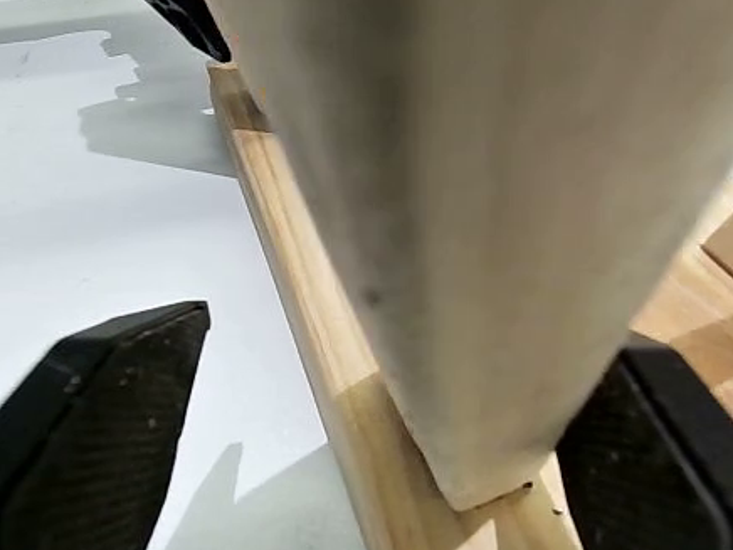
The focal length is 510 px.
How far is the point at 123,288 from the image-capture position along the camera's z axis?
168 millimetres

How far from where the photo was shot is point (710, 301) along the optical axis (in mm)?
145

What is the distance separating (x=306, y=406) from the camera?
0.137 meters

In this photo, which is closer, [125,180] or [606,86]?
[606,86]

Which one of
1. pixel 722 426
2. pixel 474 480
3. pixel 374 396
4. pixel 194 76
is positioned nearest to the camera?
pixel 722 426

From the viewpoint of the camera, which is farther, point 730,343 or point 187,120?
point 187,120

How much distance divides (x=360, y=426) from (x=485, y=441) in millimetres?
46

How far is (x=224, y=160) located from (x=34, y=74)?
5.30 inches

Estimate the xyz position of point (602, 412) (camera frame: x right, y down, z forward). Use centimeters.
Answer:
(3.3, 1.9, 7.0)

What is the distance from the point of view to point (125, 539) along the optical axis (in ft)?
0.232

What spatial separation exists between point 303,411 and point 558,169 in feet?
0.365

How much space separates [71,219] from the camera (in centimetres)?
19.1

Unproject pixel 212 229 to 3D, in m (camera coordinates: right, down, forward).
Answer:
(-0.055, -0.016, 0.183)

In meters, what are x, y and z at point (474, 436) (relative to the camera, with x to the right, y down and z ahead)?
(0.016, 0.023, 0.073)

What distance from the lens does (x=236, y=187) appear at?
198 mm

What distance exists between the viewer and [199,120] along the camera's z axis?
230 millimetres

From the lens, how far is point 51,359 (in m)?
0.067

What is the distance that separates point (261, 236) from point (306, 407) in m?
0.064

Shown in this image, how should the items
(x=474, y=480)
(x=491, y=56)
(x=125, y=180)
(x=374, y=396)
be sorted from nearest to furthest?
(x=491, y=56) → (x=474, y=480) → (x=374, y=396) → (x=125, y=180)

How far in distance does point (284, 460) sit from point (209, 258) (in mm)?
77

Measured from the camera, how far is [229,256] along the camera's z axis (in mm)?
174

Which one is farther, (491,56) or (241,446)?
(241,446)

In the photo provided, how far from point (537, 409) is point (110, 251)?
160mm
